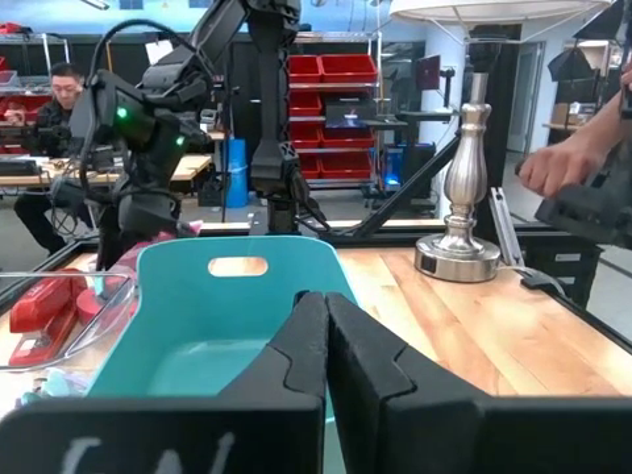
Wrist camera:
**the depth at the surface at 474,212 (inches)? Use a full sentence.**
The surface at 474,212 sits 26.4 inches from the camera.

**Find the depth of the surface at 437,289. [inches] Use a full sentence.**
The z-distance from the camera to the surface at 437,289 is 24.5 inches.

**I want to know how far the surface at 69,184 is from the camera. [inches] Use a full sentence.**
The surface at 69,184 lies at roughly 18.0 inches from the camera.

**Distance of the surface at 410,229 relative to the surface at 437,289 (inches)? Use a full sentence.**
Going straight from the surface at 437,289 to the surface at 410,229 covers 8.8 inches.

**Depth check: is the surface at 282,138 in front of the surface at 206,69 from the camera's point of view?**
no

